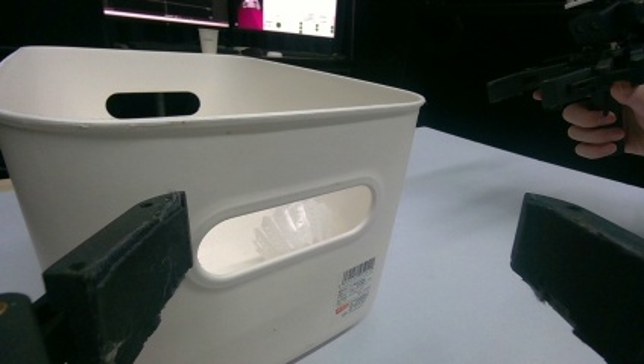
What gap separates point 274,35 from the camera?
132.4 centimetres

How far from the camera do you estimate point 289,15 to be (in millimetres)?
1300

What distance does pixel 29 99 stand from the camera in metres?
0.21

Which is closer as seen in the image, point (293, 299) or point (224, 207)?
point (224, 207)

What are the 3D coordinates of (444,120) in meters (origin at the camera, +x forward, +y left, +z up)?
(1.181, -0.446, 0.219)

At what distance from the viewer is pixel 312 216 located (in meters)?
0.29

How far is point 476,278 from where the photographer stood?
10.65 inches

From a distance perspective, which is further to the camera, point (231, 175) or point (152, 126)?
point (231, 175)

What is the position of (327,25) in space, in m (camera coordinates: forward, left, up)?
(1.347, -0.028, 0.644)

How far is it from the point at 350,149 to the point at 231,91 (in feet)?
0.79

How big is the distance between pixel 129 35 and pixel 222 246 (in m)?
1.12

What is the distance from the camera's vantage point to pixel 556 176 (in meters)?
0.53

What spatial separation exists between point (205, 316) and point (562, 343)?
0.23 metres

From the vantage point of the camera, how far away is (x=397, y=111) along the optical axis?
0.504ft

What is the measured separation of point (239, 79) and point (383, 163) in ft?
0.75

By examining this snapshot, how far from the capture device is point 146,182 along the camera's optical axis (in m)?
0.10

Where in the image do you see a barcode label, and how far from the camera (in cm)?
[357, 290], 20.0 cm

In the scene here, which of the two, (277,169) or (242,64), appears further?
(242,64)
